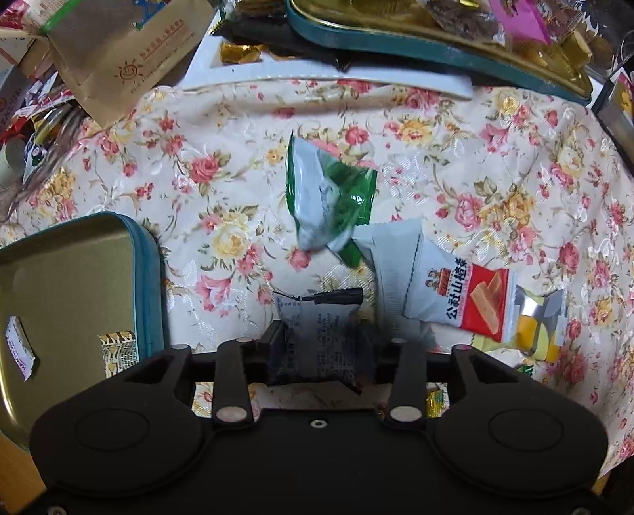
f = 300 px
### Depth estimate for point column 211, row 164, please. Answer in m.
0.190 m

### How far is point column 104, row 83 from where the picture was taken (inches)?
6.5 in

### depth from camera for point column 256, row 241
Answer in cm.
18.1 cm

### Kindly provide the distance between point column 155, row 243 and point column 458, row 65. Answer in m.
0.248 m

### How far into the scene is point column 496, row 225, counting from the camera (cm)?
17.4 cm

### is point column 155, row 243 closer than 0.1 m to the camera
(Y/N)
N

